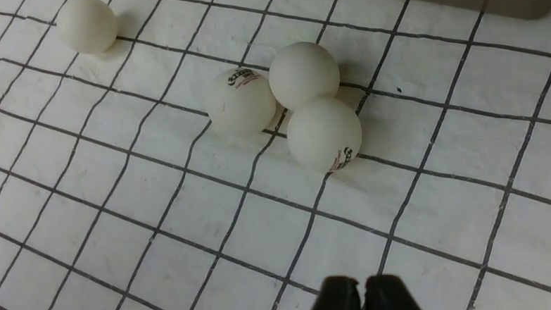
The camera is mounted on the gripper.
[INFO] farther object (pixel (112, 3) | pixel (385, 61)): Pixel (112, 3)
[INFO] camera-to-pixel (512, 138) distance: 31.2 cm
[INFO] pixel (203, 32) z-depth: 44.4 cm
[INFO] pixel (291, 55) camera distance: 35.4 cm
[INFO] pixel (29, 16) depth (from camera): 53.9 cm
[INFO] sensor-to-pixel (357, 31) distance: 38.5 cm
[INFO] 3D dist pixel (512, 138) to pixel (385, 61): 9.1 cm
